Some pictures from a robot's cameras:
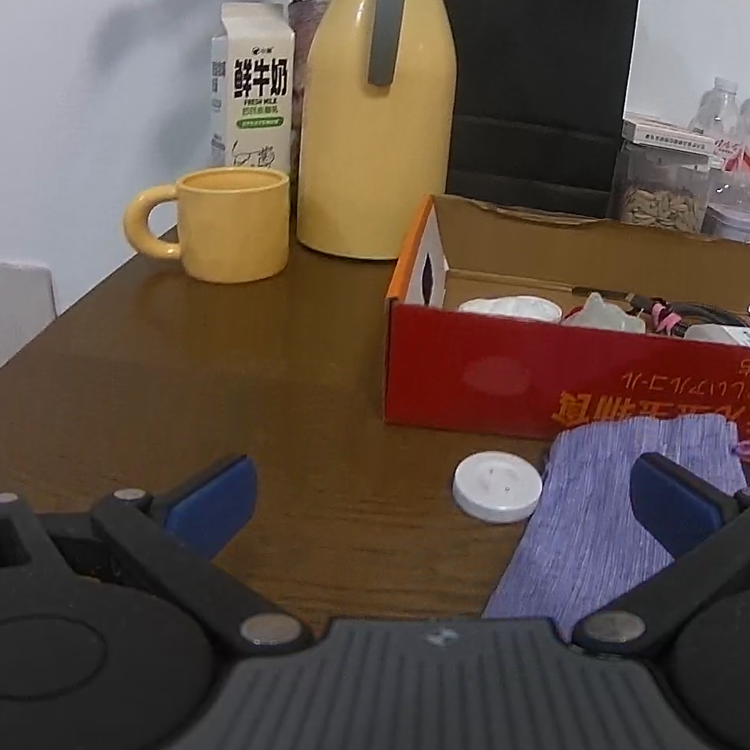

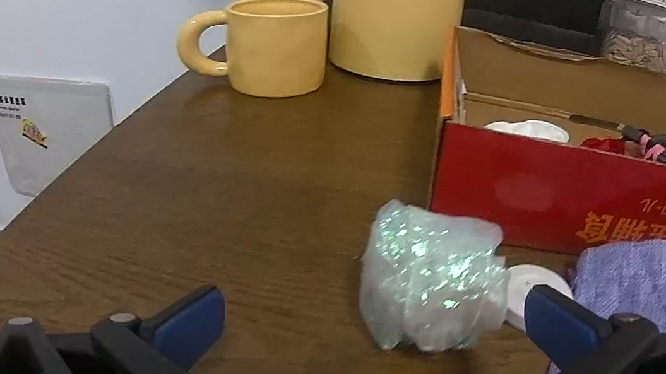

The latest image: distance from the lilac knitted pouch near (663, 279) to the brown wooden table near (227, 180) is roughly 26.1cm
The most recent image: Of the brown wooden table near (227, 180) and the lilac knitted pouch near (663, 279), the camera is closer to the lilac knitted pouch.
